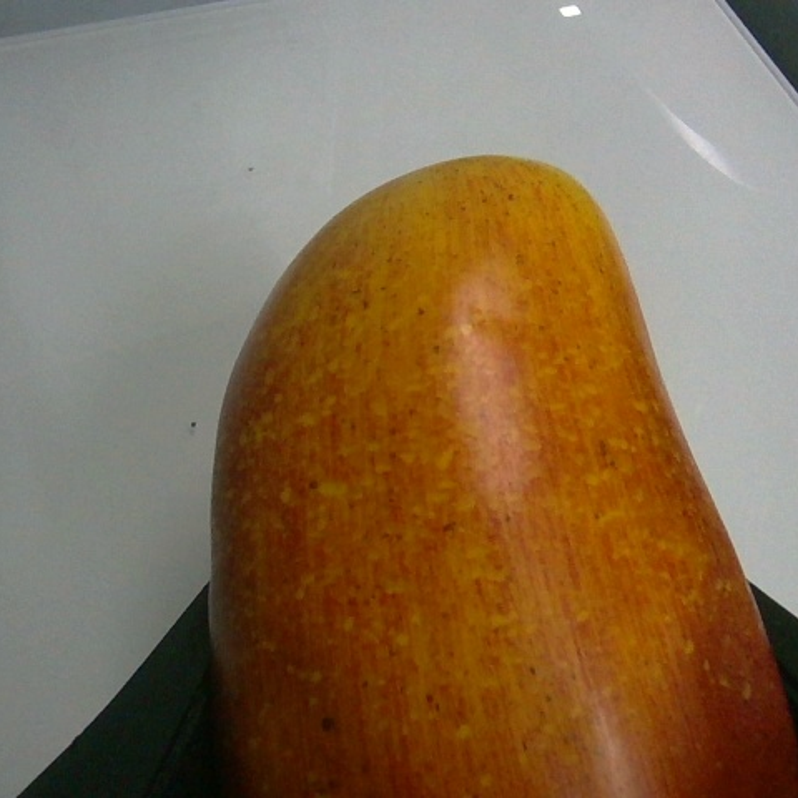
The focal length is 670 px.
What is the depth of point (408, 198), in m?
0.073
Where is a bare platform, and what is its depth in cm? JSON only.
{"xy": [42, 333], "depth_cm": 15.4}
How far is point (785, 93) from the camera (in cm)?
22.1
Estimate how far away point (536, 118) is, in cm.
20.0
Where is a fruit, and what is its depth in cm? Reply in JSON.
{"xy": [481, 517], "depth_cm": 5.7}
